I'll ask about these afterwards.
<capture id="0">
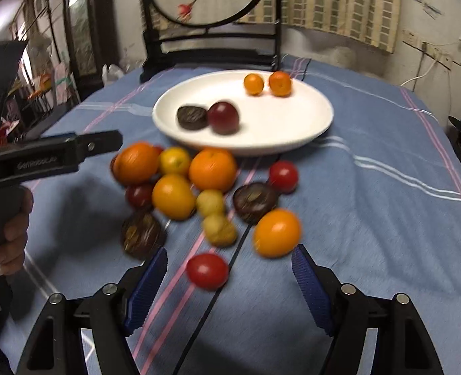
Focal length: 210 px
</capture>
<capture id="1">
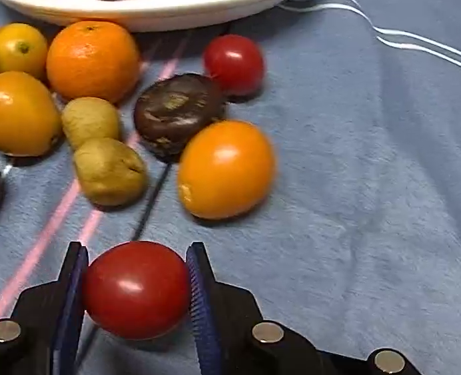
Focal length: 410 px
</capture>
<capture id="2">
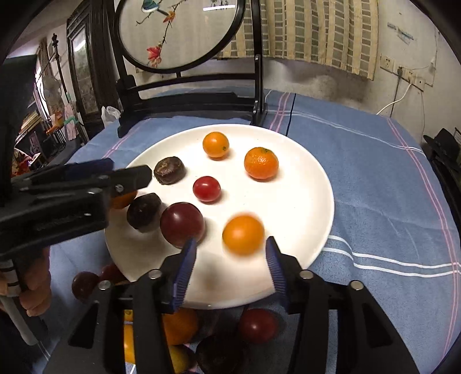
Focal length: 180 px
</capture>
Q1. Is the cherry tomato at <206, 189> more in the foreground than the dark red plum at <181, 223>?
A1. No

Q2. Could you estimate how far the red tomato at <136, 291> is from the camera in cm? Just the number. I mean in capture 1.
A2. 10.5

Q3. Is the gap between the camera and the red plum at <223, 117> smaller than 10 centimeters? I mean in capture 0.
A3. No

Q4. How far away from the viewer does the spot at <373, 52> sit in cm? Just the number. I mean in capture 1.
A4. 22.5

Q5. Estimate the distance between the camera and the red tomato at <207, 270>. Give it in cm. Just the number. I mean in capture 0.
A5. 13.2

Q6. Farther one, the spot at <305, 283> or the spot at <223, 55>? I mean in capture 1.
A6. spot at <223, 55>

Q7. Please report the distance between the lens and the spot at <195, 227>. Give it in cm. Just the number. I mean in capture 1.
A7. 16.2

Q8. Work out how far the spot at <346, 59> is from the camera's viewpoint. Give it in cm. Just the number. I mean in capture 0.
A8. 80.4

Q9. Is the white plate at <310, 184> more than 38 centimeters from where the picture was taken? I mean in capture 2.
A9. No

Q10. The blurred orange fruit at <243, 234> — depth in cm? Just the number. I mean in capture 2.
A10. 14.2

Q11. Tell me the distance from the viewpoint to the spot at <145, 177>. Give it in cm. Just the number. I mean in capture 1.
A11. 16.0

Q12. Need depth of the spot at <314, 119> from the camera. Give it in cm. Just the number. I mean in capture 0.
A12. 26.6

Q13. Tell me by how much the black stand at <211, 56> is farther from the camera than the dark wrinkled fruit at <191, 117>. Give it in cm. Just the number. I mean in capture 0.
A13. 18.7

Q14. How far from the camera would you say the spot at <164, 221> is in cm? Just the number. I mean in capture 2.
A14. 14.7

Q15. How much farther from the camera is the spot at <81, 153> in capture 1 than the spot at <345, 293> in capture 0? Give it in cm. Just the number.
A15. 8.2

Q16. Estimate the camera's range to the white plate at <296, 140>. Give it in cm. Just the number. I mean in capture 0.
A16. 19.6

